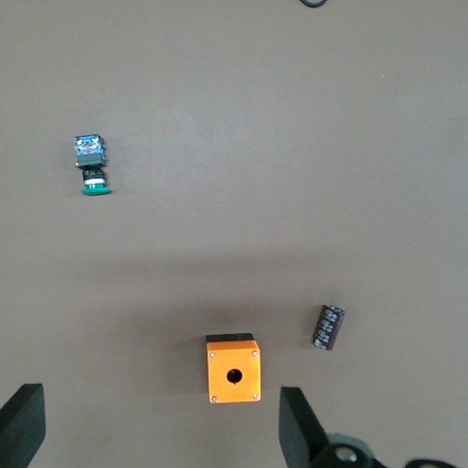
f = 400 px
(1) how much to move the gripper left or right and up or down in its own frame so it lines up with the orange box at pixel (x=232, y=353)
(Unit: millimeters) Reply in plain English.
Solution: To center the orange box at pixel (x=232, y=353) on the tool axis, the gripper moves 71 millimeters right and 128 millimeters down.
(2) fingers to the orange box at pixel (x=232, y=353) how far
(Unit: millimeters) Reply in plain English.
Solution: The orange box at pixel (x=232, y=353) is located 408 millimeters from the end effector's fingertips.
